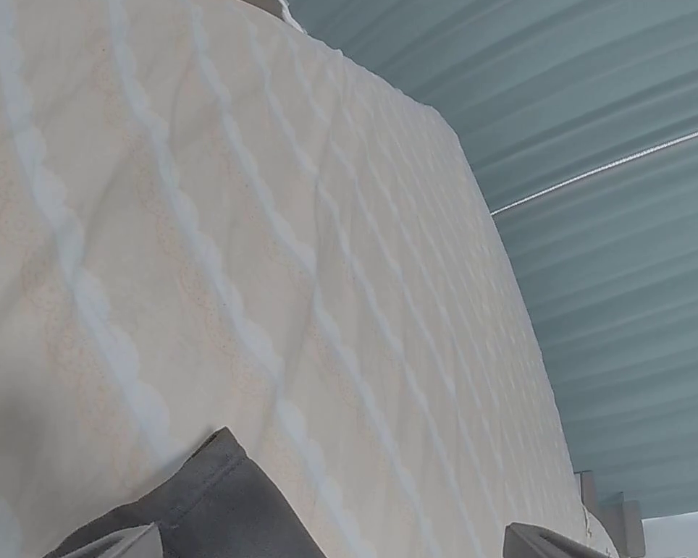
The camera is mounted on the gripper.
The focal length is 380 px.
distance camera the surface at (182,507)
In mm, please. 129
Estimate how far from the lens the surface at (287,54) is. In mm, please. 396
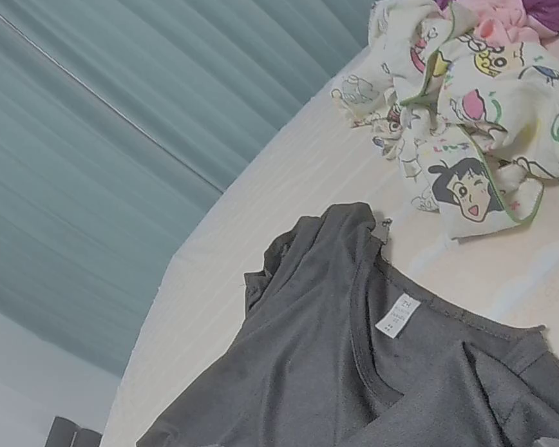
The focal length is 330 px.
distance camera the surface at (298,185)
In mm, please. 624
Estimate how far from the lens the surface at (256,117) is. In mm, please. 1651
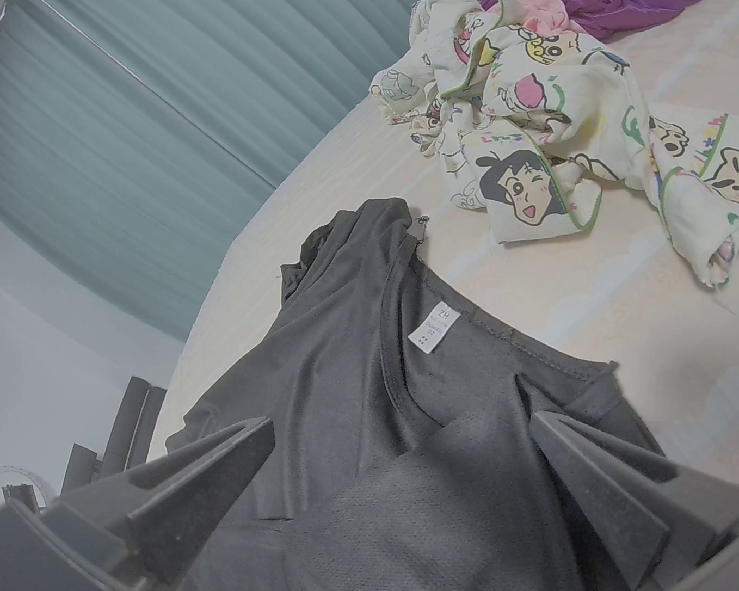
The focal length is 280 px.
distance camera the surface at (394,31)
In mm, please. 1090
Estimate how far from the lens the surface at (497,95) is. In mm, please. 155
